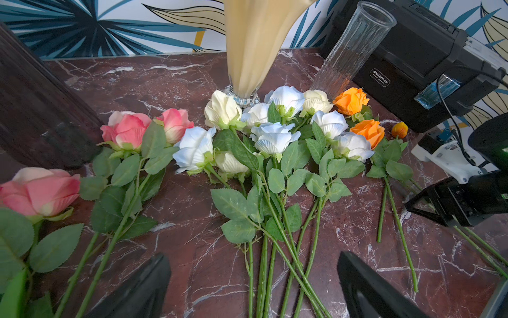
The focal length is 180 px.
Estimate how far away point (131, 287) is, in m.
0.069
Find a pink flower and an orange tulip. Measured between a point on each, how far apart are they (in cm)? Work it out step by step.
Pink flower: pixel (175, 117), depth ≈ 30.0 cm
Orange tulip: pixel (367, 128), depth ≈ 38.4 cm
Offset across the image ≈ 37.8 cm
Depth offset = 38.4 - 30.0 = 8.4 cm
Straight-line distance = √(offset across the image² + depth offset²) = √(37.8² + 8.4²) = 38.7 cm
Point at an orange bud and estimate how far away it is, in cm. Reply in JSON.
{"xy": [399, 130], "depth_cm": 48.3}
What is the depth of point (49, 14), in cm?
32.1
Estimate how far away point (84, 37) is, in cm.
36.6
